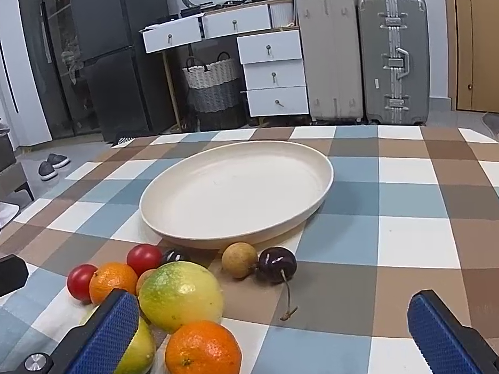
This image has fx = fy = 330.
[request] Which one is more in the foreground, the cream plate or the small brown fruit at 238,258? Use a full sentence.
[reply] Of the cream plate and the small brown fruit at 238,258, nearest the camera position is the small brown fruit.
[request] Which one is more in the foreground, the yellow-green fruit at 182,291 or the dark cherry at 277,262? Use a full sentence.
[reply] Of the yellow-green fruit at 182,291 and the dark cherry at 277,262, nearest the camera position is the yellow-green fruit.
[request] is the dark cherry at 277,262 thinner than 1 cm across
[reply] No
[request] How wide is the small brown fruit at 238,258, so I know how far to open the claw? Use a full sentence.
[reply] The small brown fruit at 238,258 has a width of 2.5 cm.
